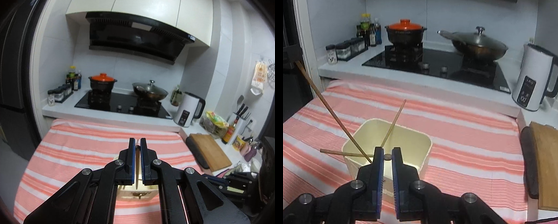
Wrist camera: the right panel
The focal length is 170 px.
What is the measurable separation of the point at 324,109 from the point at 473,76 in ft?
2.277

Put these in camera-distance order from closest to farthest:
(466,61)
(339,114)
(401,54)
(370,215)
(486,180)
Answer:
(370,215)
(486,180)
(339,114)
(466,61)
(401,54)

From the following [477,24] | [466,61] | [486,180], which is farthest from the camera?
[477,24]

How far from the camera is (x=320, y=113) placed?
0.561 m

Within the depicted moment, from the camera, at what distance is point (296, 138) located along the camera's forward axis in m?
0.445

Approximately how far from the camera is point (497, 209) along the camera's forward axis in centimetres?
32.7

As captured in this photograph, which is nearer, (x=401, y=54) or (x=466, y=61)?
(x=466, y=61)

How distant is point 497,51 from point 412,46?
0.471m

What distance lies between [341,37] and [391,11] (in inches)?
16.90

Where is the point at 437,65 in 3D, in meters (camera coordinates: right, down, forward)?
(0.093, -0.242, 0.856)

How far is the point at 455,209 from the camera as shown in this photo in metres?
0.068

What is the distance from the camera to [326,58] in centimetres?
82.4

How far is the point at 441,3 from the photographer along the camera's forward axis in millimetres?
947

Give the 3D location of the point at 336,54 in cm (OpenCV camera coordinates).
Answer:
(-46.6, -33.1, 81.2)

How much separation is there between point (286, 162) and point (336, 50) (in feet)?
2.268

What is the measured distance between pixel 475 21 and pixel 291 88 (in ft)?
4.396

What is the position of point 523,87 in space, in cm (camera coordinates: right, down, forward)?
(41.6, -9.1, 56.8)

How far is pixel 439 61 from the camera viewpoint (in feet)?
2.965

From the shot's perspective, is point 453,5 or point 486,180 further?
point 453,5

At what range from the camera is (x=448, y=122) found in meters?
0.580

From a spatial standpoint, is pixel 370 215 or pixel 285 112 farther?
pixel 285 112

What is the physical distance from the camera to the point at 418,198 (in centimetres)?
7.3

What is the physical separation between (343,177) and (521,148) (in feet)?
1.821
